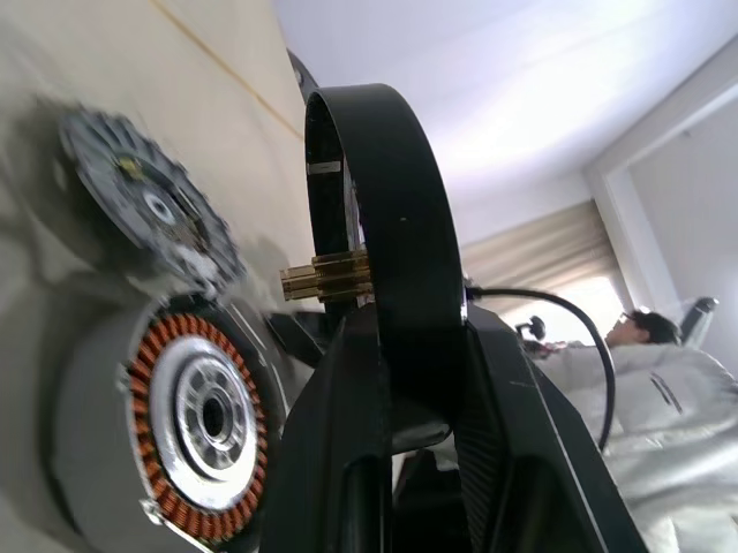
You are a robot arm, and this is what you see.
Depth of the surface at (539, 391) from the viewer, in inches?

2.6 inches

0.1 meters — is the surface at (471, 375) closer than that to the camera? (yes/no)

yes

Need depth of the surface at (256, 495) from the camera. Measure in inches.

6.2 inches

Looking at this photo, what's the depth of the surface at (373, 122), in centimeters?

8.4 centimeters

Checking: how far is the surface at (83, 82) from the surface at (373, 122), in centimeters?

14.4 centimeters

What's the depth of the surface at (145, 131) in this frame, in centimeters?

20.0 centimeters

